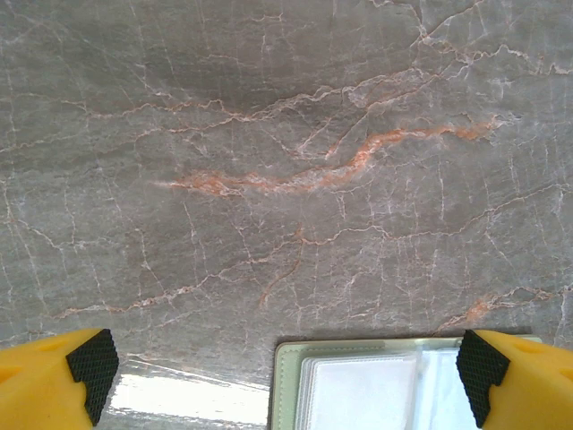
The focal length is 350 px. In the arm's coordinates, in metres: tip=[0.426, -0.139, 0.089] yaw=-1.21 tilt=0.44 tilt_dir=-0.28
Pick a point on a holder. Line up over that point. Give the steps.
Holder: at (358, 390)
Spot straight below the gripper: (244, 274)
Offset right in the image ~ 0.054 m
Offset up in the image ~ -0.061 m
Image right, in the arm's axes = (cos(yaw), sin(yaw)) = (cos(-1.21), sin(-1.21)) = (0.353, -0.936)
Image up, in the arm's axes = (-sin(yaw), cos(yaw)) = (0.936, 0.353)
Move = offset right * image right + offset up * image up = 0.054 * (0.353, -0.936) + (-0.061) * (0.936, 0.353) = (-0.038, -0.072) m
Goal = tip + move = (0.426, -0.139) + (-0.038, -0.072) = (0.388, -0.211) m
Length of the move = sqrt((-0.038)**2 + (-0.072)**2) = 0.081 m
Already lined up (within 0.02 m)? 0.081 >= 0.02, so no
